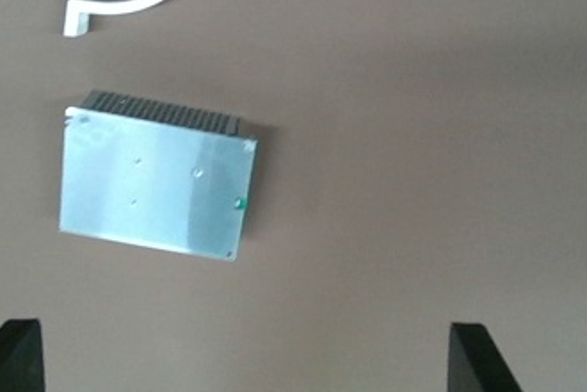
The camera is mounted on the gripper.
1. Which side edge of the frame is the grey box @ (153,171) farthest from: right or left?
right
2. If the arm reached for the image centre instead of the grey box @ (153,171), which way would it be off from the grey box @ (153,171), left or right?
right
